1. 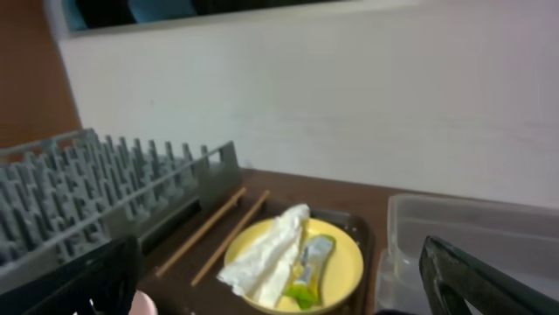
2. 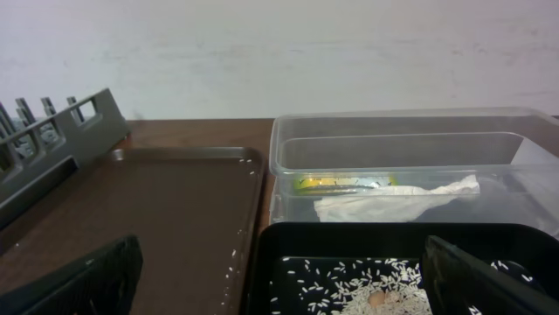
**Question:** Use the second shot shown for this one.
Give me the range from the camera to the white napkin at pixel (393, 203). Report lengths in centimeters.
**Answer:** 30.6

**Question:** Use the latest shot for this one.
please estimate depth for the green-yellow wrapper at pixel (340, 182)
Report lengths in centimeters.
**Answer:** 35.4

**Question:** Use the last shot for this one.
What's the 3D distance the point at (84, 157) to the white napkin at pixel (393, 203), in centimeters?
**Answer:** 48.5

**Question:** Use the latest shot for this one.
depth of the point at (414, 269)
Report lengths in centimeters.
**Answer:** 27.5

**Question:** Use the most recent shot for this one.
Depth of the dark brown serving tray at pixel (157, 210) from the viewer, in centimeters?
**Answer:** 37.2

